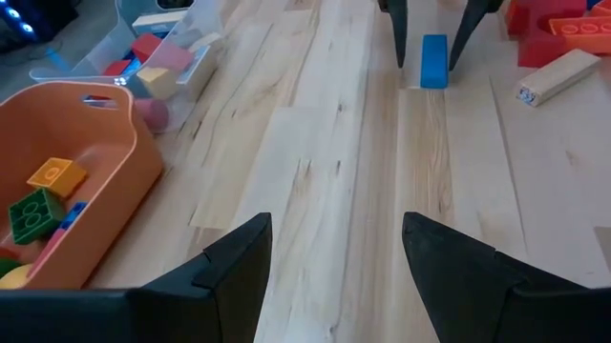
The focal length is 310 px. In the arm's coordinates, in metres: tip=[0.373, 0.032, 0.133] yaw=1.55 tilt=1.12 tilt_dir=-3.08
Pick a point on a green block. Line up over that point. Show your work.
Green block: pixel (36, 213)
Where the gripper would land: (358, 331)
Error right in the image ≈ -0.265 m
Error up in the image ≈ 0.096 m
Image right, in the arm's axes = (cos(yaw), sin(yaw)) = (cos(1.55), sin(1.55)) = (0.021, 1.000)
Image up, in the arm's axes = (-sin(yaw), cos(yaw)) = (-1.000, 0.021)
Move = error right × image right + error up × image up = -0.265 × (0.021, 1.000) + 0.096 × (-1.000, 0.021) = (-0.102, -0.263) m
Goal = tip + move = (0.373, 0.032) + (-0.102, -0.263) = (0.271, -0.231) m
Distance to move = √((-0.102)² + (-0.263)²) = 0.282 m
Lined up already (within 0.02 m)? 0.282 ≥ 0.02, so no
